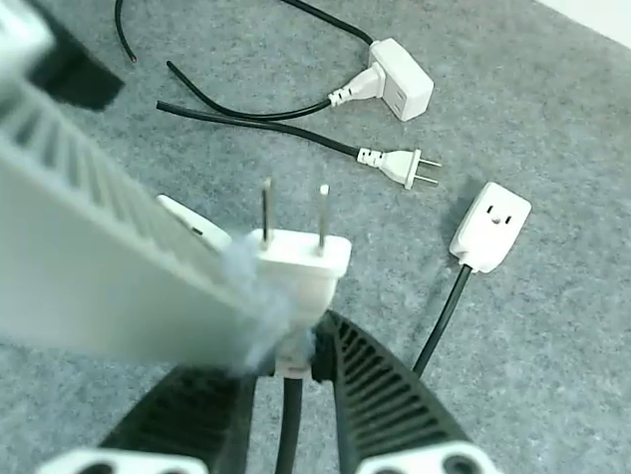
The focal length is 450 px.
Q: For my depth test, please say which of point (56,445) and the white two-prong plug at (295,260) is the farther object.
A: Point (56,445)
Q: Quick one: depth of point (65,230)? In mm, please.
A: 48mm
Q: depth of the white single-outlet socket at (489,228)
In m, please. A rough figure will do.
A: 0.25m
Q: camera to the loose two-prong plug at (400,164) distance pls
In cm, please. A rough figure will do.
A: 28cm
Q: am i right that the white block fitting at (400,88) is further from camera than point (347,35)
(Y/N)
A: N
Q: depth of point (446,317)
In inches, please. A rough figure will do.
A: 9in
